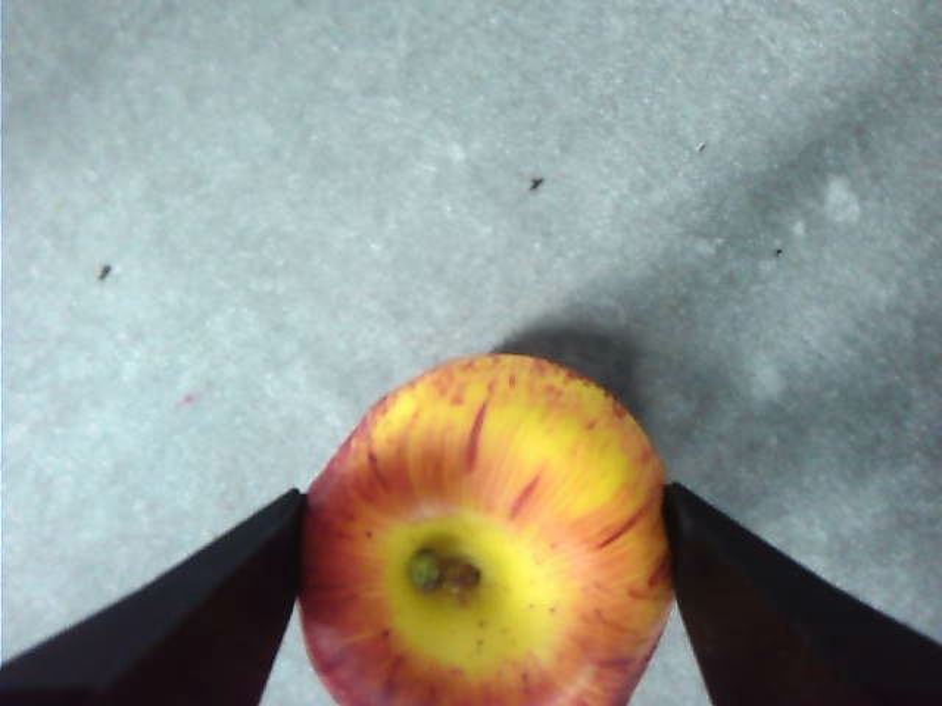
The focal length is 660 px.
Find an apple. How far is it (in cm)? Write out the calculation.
Location: (486, 562)
Endpoints: (303, 530), (664, 530)
Size in pixels = 664 - 303 = 361 px
True size ≈ 5.8 cm
Depth = focal length × true size / size in pixels = 660 × 5.8 / 361 = 10.6 cm
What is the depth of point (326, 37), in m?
0.16
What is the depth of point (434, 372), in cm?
11.1
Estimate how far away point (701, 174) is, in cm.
14.3
